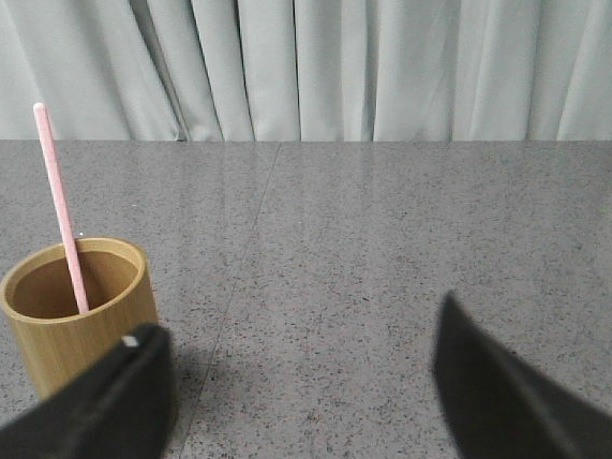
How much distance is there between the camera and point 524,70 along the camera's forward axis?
706 millimetres

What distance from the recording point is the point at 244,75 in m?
0.751

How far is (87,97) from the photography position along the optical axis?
0.779m

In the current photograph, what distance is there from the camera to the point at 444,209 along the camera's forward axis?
60.9 cm

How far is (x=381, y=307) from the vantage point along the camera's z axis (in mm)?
472

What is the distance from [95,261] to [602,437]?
32.6 cm

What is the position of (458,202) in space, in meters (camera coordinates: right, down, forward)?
(0.177, -0.032, 0.622)

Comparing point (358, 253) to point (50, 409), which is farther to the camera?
point (358, 253)

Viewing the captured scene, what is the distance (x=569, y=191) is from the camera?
0.636m

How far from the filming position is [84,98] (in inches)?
30.70

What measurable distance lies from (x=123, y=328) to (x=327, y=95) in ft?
1.741

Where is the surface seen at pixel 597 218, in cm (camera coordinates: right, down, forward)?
(31.4, -1.3, 58.4)

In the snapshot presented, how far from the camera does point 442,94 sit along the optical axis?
74.2 centimetres

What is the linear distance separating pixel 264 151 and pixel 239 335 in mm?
371

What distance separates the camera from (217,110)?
2.541 ft

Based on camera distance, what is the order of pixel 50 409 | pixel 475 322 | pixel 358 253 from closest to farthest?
pixel 50 409
pixel 475 322
pixel 358 253

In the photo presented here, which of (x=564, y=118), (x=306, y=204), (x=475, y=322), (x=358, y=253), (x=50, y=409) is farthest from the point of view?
(x=564, y=118)

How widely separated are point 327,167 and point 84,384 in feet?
2.080

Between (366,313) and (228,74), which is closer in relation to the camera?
(366,313)

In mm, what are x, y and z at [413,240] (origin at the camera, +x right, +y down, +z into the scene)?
(112, 12, 558)

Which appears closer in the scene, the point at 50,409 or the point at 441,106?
the point at 50,409

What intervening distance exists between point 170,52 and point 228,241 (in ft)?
1.051
